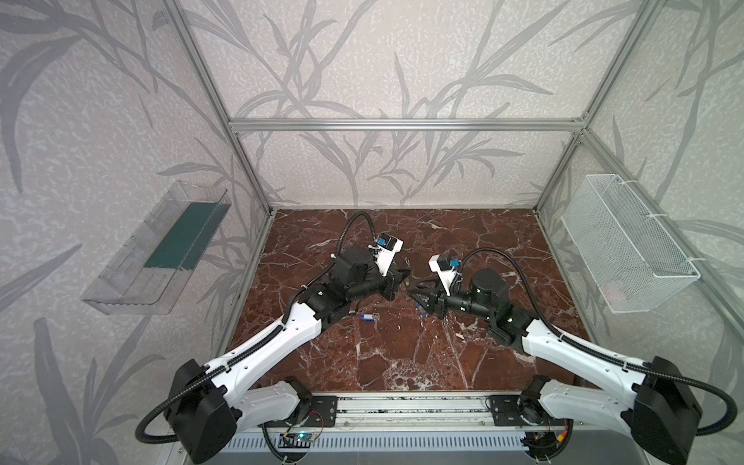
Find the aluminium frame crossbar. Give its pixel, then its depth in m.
(562, 125), 0.973 m
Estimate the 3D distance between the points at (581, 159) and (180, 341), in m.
1.399
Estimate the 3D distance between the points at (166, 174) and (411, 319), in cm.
79.4
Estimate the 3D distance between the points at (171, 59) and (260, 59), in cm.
21.7
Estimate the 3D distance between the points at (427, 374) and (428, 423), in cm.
11.7
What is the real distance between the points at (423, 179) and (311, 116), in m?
0.493
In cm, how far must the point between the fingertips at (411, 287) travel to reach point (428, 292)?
7.5
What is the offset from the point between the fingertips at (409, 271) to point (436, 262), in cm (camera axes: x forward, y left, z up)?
-9.7, -5.6, 3.5
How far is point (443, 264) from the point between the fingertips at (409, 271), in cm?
13.0
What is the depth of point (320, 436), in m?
0.717
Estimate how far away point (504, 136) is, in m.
1.041
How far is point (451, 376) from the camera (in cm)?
81.1
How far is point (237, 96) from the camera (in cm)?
90.9
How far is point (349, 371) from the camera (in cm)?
82.1
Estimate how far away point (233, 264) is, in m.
1.033
